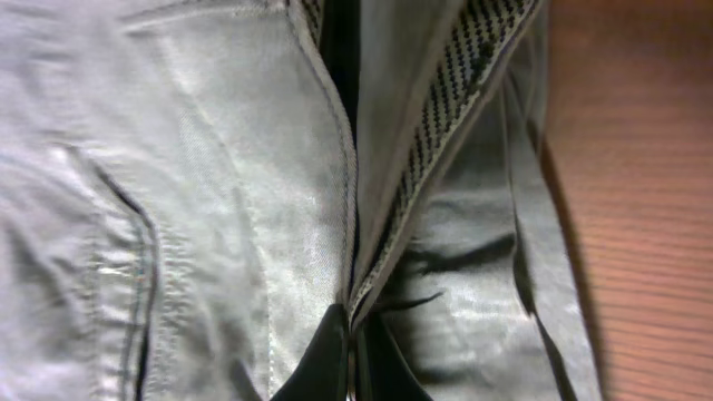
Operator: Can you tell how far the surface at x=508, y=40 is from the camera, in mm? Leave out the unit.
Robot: 100
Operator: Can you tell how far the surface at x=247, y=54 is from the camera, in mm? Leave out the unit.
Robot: 125
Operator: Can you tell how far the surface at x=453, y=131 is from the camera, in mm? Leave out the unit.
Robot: 110
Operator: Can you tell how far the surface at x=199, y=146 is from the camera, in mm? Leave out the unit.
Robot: 144
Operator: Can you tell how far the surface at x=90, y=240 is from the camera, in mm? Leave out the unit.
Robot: 178
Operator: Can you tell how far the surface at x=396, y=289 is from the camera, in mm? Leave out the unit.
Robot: 131
